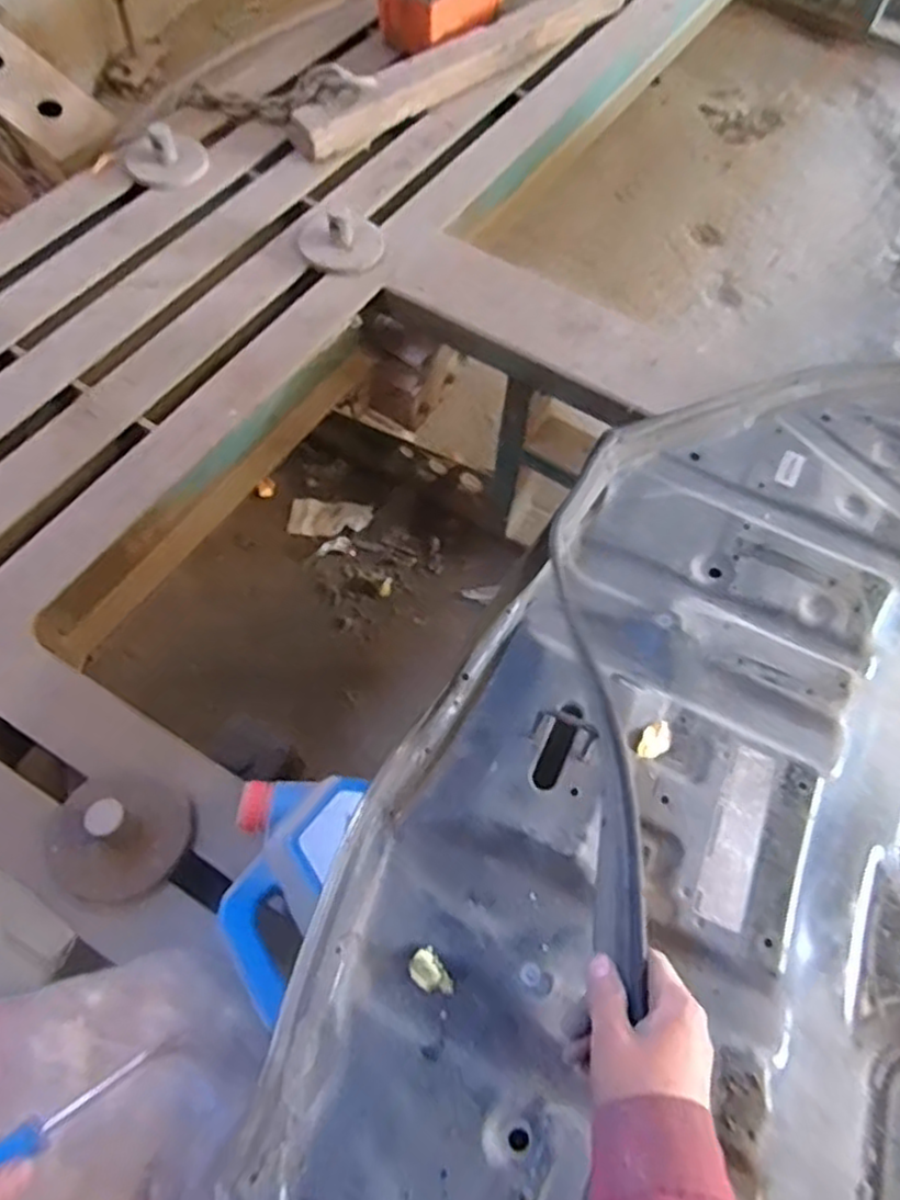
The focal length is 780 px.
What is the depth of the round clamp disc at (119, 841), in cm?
75.2
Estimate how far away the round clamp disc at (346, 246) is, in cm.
122.7
